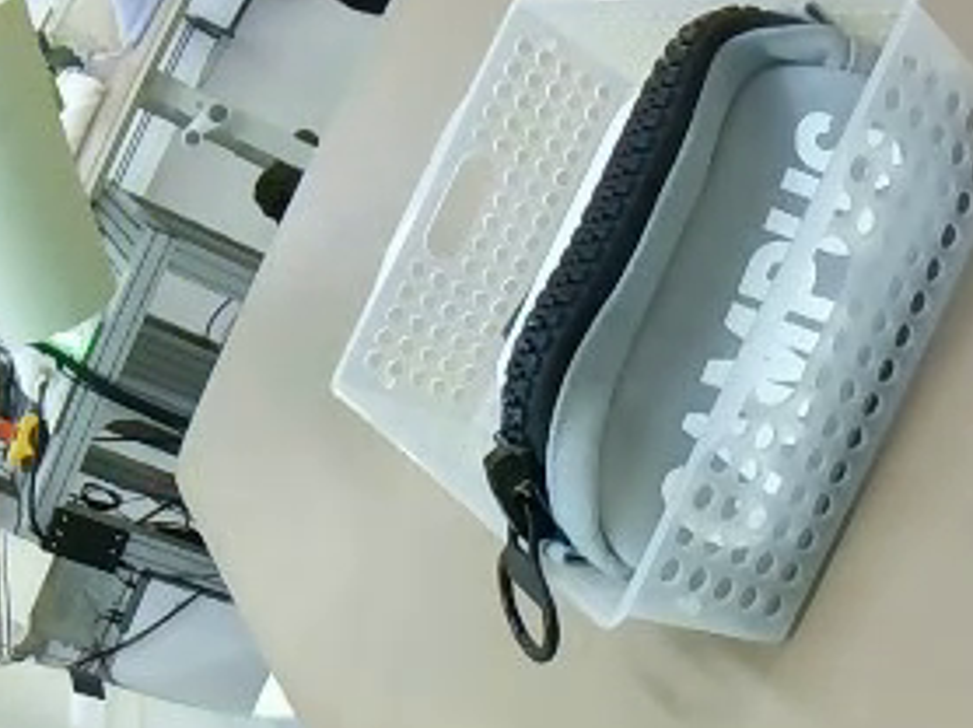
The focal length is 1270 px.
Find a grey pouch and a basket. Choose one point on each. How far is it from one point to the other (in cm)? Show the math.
Grey pouch: pixel (624, 327), depth ≈ 39.3 cm
Basket: pixel (883, 211), depth ≈ 37.4 cm
Offset across the image ≈ 8.5 cm
Depth offset = 39.3 - 37.4 = 1.9 cm
Total distance = √(offset across the image² + depth offset²) = √(8.5² + 1.9²) = 8.7 cm
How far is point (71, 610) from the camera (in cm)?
252.2
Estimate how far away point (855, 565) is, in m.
0.397
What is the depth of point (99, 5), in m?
2.387
